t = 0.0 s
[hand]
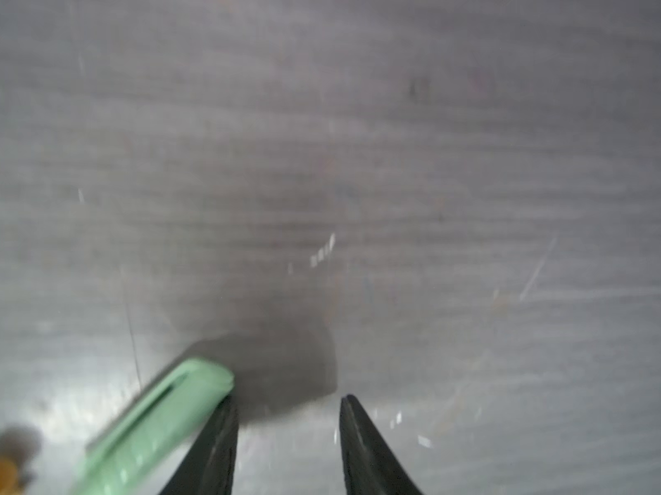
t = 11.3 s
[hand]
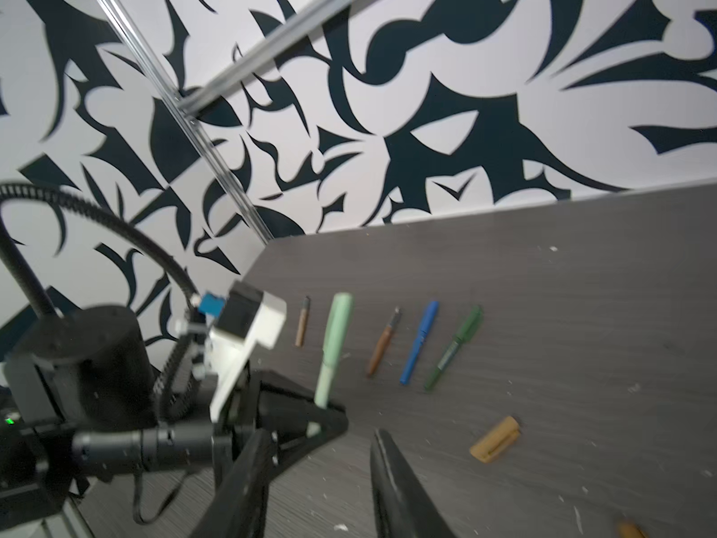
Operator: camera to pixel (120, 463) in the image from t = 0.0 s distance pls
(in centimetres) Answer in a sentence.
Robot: The depth of pixel (120, 463) in the image from t = 0.0 s is 8.0 cm.
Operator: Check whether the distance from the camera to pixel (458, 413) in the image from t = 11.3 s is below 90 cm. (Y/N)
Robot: Y
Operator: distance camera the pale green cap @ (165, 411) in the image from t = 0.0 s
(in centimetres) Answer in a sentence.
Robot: The camera sees the pale green cap @ (165, 411) in the image from t = 0.0 s at a depth of 8.3 cm.
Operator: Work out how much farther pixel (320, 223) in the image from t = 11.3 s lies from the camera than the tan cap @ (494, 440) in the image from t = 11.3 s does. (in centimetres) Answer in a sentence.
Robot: Measured from the camera, pixel (320, 223) in the image from t = 11.3 s sits behind the tan cap @ (494, 440) in the image from t = 11.3 s by 51.4 cm.
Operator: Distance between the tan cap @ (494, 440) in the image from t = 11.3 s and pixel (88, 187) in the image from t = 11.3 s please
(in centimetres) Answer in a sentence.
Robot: The distance of the tan cap @ (494, 440) in the image from t = 11.3 s from pixel (88, 187) in the image from t = 11.3 s is about 82.4 cm.
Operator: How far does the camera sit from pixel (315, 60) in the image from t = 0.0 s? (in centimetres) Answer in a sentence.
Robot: Pixel (315, 60) in the image from t = 0.0 s appears at a camera distance of 8.8 cm.
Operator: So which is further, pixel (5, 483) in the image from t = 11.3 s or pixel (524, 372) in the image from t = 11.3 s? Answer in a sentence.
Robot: Of pixel (5, 483) in the image from t = 11.3 s and pixel (524, 372) in the image from t = 11.3 s, the one sitting further away is pixel (524, 372) in the image from t = 11.3 s.
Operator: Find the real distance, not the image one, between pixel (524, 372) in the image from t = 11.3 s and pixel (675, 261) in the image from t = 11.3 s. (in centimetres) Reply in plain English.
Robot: Straight-line distance, pixel (524, 372) in the image from t = 11.3 s to pixel (675, 261) in the image from t = 11.3 s: 22.6 cm.
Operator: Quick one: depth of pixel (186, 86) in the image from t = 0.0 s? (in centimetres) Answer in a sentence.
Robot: The camera sees pixel (186, 86) in the image from t = 0.0 s at a depth of 7.6 cm.
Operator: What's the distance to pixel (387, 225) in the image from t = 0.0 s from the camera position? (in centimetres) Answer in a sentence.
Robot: The picture puts pixel (387, 225) in the image from t = 0.0 s at a depth of 10.3 cm.
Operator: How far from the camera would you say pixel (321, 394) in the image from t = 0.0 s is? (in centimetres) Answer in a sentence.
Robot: Judging by eye, pixel (321, 394) in the image from t = 0.0 s is 10.3 cm from the camera.
